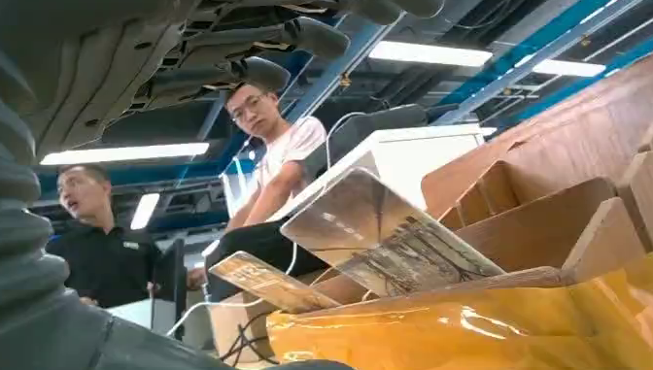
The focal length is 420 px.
Q: What distance separates the point at column 369, row 361 from the camera?
A: about 5.7 inches
Q: At which pixel can you see a picture card, and how far away, in inches?
A: column 382, row 241, 4.6 inches
Q: Which object has the greater depth, the point at column 340, row 328 or the point at column 307, row 309?
A: the point at column 307, row 309
